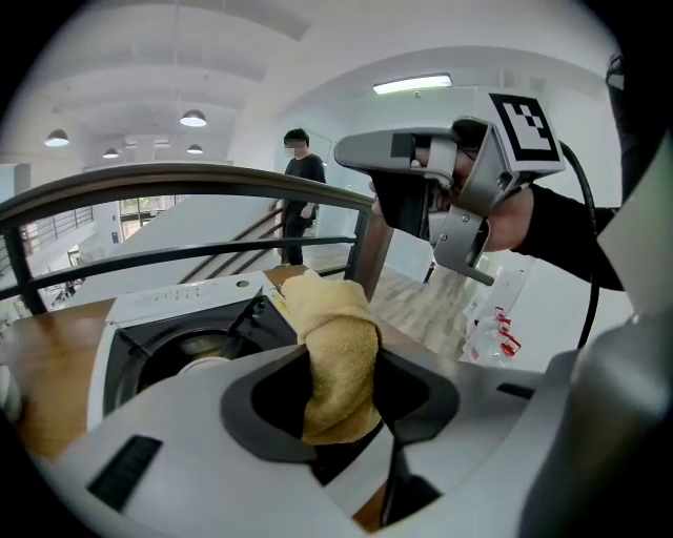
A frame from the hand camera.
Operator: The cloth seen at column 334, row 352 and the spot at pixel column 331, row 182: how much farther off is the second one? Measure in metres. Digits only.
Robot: 3.53
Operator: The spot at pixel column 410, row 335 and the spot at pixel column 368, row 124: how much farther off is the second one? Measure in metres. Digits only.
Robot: 1.39
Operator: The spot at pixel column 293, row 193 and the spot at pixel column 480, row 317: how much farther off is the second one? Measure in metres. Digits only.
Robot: 0.74
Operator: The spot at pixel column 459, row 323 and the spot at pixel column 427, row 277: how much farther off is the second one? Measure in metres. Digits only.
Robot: 1.08
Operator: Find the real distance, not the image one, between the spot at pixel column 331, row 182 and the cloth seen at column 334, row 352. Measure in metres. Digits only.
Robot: 4.13
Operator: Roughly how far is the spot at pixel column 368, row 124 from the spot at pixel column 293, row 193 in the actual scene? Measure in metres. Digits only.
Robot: 3.79
